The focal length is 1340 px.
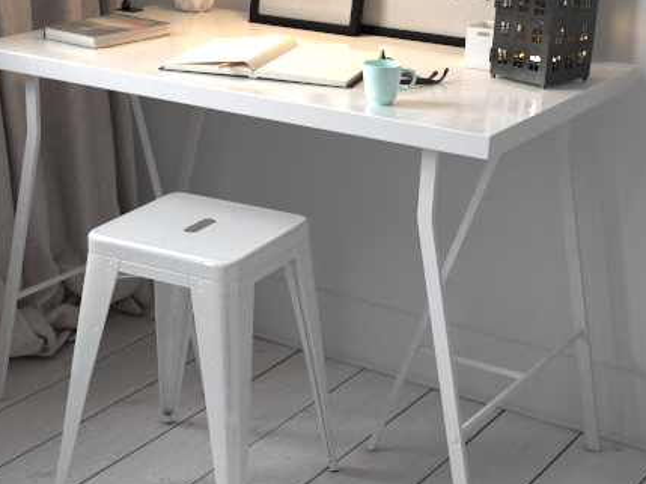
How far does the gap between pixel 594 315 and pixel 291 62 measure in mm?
850

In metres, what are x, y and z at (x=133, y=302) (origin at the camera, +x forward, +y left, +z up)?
(3.31, 0.47, -0.15)

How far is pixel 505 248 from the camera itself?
112 inches

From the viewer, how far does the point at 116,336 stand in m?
3.19

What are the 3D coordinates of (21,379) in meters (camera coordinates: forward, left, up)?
(2.95, 0.68, -0.31)

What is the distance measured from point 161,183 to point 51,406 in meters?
0.70

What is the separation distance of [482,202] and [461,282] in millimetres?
189

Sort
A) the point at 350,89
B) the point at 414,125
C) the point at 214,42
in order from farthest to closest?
the point at 214,42 > the point at 350,89 > the point at 414,125

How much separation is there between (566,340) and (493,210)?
0.33m

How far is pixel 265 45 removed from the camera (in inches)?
97.6

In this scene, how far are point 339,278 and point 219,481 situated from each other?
0.90 metres

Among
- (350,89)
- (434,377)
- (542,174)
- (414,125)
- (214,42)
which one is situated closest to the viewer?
(414,125)

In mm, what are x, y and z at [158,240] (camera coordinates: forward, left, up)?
(2280, 282, 3)

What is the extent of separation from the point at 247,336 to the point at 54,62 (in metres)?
0.64

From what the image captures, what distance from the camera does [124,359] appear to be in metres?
3.07

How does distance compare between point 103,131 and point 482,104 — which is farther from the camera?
point 103,131

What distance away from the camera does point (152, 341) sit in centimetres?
318

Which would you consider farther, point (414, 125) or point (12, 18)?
point (12, 18)

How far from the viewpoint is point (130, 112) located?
10.3 ft

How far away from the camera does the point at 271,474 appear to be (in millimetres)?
2598

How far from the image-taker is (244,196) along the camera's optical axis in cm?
316

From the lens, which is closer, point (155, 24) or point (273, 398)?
point (155, 24)

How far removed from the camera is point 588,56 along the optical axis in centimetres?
240
